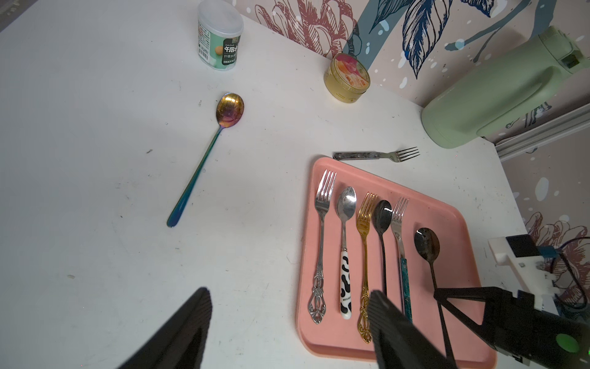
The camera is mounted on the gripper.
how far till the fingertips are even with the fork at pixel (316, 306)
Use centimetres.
11.3
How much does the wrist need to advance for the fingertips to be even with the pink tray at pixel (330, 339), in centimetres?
9.2
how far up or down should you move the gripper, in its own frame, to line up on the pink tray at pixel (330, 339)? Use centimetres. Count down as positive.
20.8
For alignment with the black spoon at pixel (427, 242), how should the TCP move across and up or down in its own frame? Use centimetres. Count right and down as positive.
25.0, 17.9
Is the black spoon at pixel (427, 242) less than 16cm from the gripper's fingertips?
No.
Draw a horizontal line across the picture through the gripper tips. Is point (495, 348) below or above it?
Below.
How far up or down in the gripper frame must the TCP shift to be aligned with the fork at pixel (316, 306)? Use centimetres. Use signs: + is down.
17.7
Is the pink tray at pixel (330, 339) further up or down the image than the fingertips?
Down.
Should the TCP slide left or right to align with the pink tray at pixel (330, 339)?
right
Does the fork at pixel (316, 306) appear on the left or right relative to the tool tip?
right
